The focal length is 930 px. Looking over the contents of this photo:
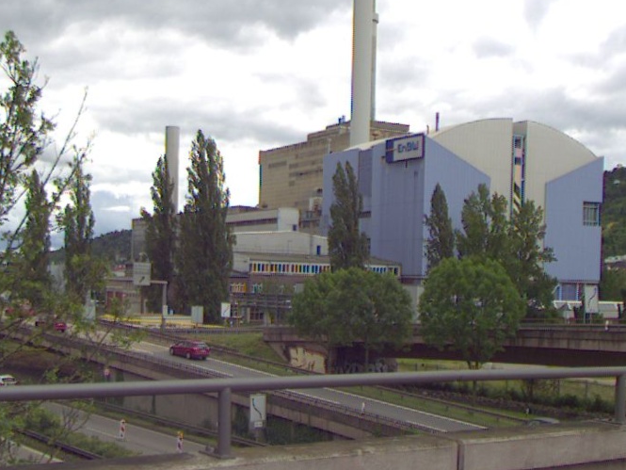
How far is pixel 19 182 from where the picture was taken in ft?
35.1

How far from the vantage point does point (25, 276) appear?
10979 millimetres

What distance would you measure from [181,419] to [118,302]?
5447 centimetres

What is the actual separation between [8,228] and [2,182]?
1.77 meters

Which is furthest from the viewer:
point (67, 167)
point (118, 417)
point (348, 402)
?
point (118, 417)

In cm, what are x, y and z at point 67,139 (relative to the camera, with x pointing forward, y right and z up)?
(1160, -313, 116)

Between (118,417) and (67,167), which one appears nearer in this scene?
(67,167)

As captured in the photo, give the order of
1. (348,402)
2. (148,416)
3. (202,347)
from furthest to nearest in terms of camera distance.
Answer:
(202,347)
(148,416)
(348,402)

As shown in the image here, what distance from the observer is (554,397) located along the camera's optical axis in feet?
264

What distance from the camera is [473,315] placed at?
6321 cm

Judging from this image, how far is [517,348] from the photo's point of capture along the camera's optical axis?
2911 inches

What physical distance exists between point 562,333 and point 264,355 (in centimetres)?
2325

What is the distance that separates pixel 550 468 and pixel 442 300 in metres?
60.4

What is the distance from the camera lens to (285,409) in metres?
55.5

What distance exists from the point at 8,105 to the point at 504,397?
6975 centimetres

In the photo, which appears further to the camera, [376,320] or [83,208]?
[376,320]

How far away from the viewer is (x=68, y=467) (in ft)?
157

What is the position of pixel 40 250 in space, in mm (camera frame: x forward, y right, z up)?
(11571, -3501, -180)

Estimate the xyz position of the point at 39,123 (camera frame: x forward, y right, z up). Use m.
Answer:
(10.56, -3.19, 1.24)

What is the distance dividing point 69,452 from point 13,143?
1715 inches

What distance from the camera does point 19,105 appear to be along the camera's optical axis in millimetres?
10247

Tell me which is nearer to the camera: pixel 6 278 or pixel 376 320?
pixel 6 278

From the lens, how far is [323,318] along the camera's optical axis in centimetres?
7083
